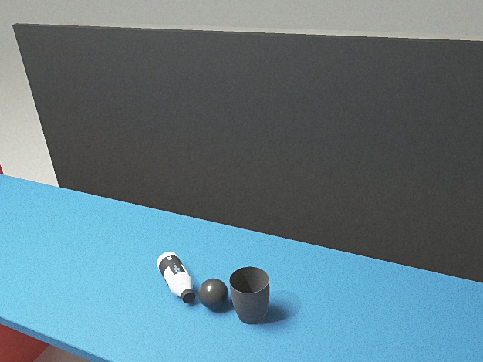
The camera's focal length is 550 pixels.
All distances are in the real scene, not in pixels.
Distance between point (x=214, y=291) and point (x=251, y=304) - 9.4 cm
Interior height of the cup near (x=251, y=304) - 9.2 cm
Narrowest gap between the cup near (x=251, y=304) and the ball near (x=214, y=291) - 1.6 cm
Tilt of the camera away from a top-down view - 59 degrees
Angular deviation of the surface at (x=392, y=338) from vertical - 90 degrees
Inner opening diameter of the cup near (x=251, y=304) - 8.0 cm
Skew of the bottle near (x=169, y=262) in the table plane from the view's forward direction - 24 degrees
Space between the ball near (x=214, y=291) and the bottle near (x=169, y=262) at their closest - 0.8 cm
